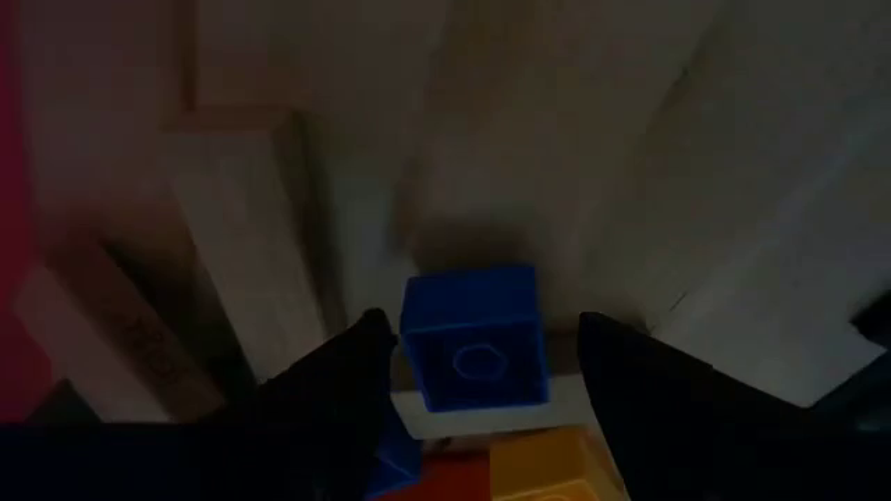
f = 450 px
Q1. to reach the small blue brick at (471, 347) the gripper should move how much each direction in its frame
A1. 0.5 centimeters left, then 0.2 centimeters down, then 0.2 centimeters back

